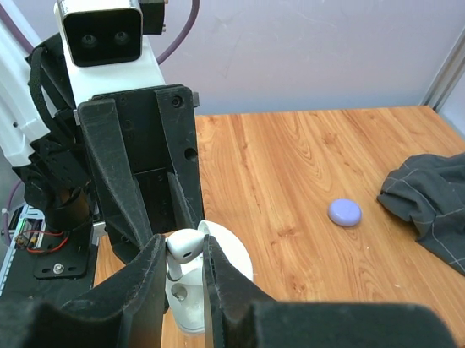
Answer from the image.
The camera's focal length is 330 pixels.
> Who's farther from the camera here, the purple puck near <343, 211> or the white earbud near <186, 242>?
purple puck
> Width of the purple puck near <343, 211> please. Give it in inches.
1.9
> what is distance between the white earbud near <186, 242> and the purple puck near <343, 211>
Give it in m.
0.432
